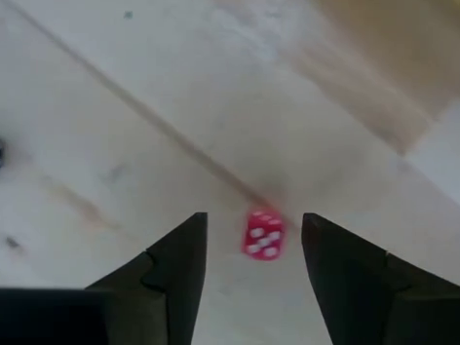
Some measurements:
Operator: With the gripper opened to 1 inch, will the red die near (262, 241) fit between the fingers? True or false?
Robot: true
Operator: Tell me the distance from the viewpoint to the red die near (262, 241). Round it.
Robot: About 12 centimetres from the camera.
